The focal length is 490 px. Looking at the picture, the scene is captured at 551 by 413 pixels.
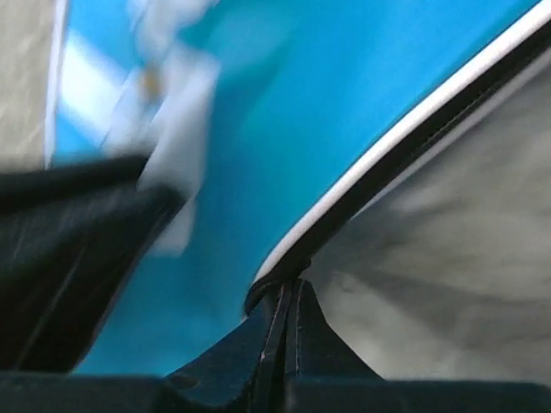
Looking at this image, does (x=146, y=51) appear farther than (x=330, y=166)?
Yes

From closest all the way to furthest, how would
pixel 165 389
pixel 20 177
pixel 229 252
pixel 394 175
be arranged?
1. pixel 165 389
2. pixel 394 175
3. pixel 20 177
4. pixel 229 252

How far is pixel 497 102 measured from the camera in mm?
119

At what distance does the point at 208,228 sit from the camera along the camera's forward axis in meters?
0.187

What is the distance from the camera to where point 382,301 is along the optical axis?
155 millimetres

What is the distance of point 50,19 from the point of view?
0.244 meters

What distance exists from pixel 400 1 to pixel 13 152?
0.263 meters

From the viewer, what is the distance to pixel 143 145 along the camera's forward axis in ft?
0.614

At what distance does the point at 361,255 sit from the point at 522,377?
0.058 metres

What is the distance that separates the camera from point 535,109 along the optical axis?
0.374 ft

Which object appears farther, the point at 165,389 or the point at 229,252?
the point at 229,252

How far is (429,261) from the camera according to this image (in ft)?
0.461

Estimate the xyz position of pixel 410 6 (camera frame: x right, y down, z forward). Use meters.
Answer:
(0.034, -0.050, 0.122)

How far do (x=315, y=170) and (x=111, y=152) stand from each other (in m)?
0.078

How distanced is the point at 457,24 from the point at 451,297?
74mm

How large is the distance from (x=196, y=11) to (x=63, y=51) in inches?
3.92

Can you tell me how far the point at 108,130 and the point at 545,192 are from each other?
0.167 meters

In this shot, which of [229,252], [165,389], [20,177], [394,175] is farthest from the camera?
[229,252]

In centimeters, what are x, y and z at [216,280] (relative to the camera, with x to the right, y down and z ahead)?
(-2.2, 2.8, 18.8)

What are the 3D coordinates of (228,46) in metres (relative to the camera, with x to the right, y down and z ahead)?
(-0.015, -0.051, 0.162)

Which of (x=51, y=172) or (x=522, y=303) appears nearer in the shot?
(x=522, y=303)

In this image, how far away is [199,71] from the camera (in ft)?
0.558

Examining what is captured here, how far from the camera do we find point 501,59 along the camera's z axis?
10.7cm
